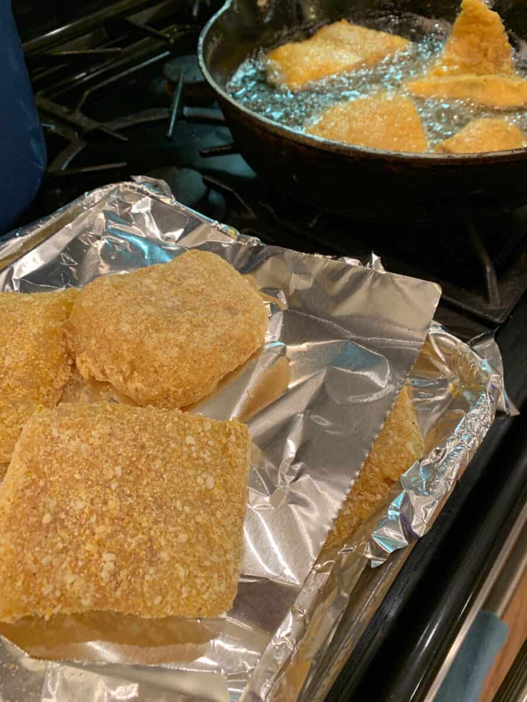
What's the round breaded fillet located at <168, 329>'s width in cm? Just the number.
10.0
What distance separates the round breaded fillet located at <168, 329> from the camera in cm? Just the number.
39.8
